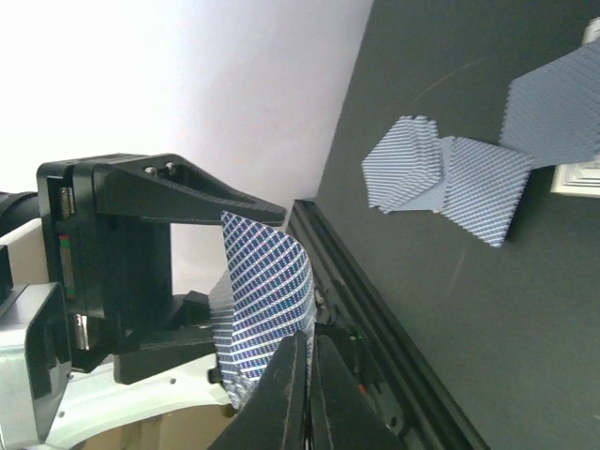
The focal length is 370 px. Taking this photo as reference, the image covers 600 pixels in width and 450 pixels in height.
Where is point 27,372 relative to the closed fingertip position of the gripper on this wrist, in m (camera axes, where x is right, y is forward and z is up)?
(-0.083, 0.013, -0.011)

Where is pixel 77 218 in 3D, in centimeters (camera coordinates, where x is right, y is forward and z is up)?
(-9.4, 15.6, 0.3)

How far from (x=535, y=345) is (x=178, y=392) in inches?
11.52

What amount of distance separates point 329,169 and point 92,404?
1.290ft

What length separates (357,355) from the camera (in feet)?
1.228

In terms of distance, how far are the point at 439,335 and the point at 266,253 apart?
0.765ft

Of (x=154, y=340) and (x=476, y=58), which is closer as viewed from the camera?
(x=154, y=340)

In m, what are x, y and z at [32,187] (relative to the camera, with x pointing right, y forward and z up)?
(-0.383, 0.526, 0.057)

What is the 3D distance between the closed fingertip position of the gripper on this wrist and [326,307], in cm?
37.7

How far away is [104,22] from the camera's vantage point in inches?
17.80

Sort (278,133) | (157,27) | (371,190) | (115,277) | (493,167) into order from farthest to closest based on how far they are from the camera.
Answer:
(278,133), (157,27), (371,190), (493,167), (115,277)

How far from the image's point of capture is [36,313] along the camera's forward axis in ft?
0.381

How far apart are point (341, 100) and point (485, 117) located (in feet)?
1.064

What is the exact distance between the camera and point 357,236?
43.6 cm

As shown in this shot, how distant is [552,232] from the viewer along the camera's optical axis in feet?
0.709

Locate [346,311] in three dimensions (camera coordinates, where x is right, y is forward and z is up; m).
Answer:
(0.057, 0.418, -0.097)

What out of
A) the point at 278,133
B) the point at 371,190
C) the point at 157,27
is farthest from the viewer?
the point at 278,133

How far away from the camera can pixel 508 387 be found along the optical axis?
0.234 m

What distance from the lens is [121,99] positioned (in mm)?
499

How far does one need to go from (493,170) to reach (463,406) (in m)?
0.172

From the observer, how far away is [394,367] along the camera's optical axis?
335 mm

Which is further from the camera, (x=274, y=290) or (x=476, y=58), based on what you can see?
(x=476, y=58)

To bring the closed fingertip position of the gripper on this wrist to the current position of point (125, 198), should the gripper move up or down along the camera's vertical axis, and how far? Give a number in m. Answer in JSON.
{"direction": "up", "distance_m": 0.045}

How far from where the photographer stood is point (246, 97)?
0.536 meters

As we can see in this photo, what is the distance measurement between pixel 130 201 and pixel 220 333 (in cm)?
7.1

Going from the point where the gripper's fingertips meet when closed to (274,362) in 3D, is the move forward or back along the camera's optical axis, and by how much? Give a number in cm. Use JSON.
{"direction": "back", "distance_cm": 2.1}

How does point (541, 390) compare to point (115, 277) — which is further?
point (541, 390)
